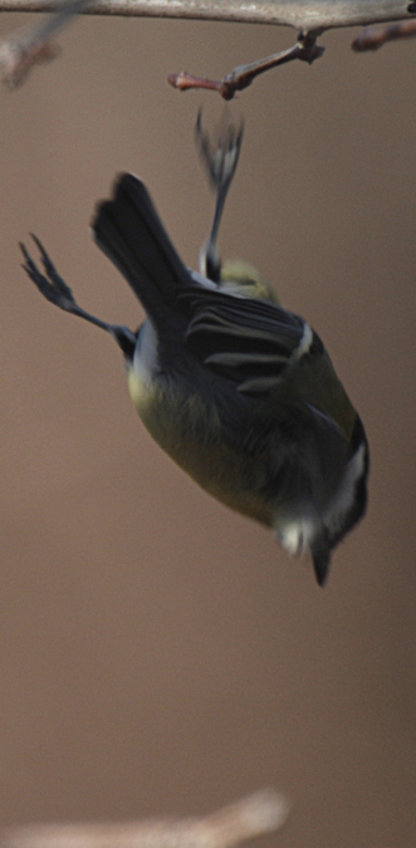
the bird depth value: 0.36 m
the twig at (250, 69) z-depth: 0.37 m
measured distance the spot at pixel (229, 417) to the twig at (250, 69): 0.10 m
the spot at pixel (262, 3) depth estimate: 0.36 m
